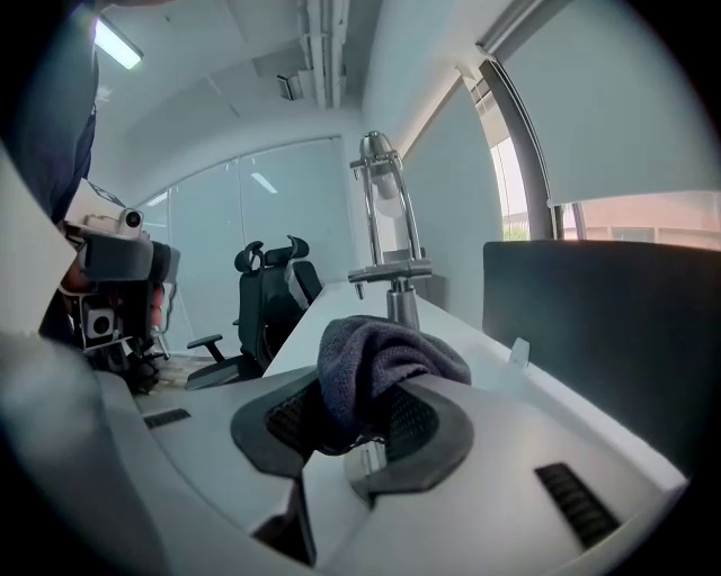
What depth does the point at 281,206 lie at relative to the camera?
5.180 ft

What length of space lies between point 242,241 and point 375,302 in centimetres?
160.8

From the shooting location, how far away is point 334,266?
1.739 meters

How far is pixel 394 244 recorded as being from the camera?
1739 mm

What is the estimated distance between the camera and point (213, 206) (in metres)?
1.481

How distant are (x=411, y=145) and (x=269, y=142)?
157.3 centimetres

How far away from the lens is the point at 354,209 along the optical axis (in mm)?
1666

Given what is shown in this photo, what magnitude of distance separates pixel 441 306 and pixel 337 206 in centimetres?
137.0

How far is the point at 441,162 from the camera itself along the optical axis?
27.22 inches

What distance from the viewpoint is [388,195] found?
0.228 metres

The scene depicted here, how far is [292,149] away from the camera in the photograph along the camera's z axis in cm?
147.5

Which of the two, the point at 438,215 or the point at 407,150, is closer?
the point at 438,215

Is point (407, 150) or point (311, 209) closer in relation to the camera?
point (407, 150)

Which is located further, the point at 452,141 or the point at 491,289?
the point at 452,141

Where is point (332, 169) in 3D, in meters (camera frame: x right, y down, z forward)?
(-0.278, -1.216, 1.569)

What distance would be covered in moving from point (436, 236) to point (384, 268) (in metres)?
0.910

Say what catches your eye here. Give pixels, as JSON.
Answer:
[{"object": "cloth", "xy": [376, 358]}, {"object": "lamp", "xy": [389, 214]}]

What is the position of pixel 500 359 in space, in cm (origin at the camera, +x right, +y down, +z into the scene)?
(32.3, 17.0, 30.5)
